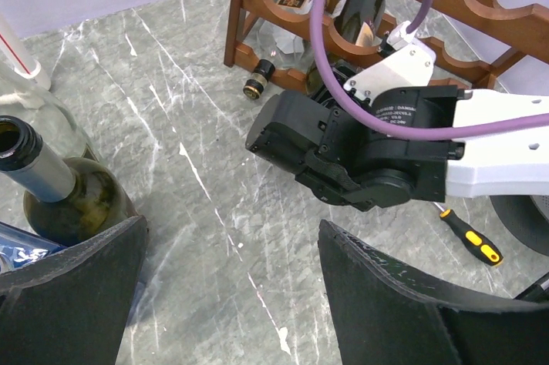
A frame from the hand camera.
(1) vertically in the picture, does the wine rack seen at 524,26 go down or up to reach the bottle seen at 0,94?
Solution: Down
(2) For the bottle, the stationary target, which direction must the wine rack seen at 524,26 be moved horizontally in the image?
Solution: Left
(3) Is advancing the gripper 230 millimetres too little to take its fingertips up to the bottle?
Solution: No
